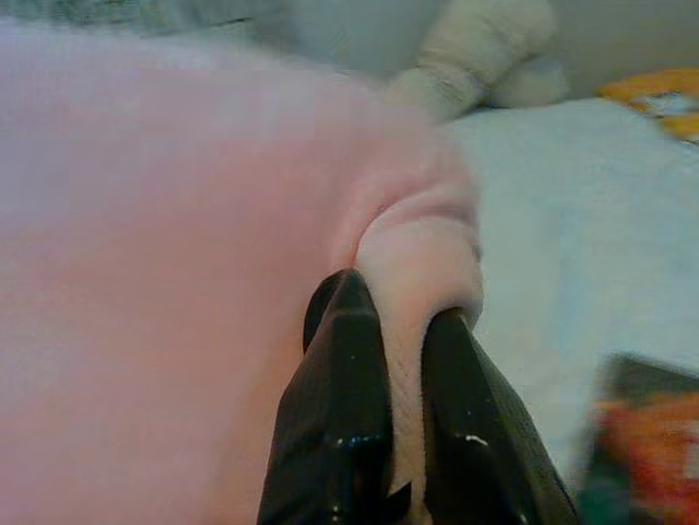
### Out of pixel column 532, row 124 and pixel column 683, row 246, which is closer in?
Closer: pixel column 683, row 246

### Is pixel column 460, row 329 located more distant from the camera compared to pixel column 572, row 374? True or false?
False

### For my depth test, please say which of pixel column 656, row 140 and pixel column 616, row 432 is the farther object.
pixel column 656, row 140

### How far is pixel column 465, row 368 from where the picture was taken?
Close to 63 mm.

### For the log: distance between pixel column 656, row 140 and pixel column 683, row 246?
Straight line: 422 mm.

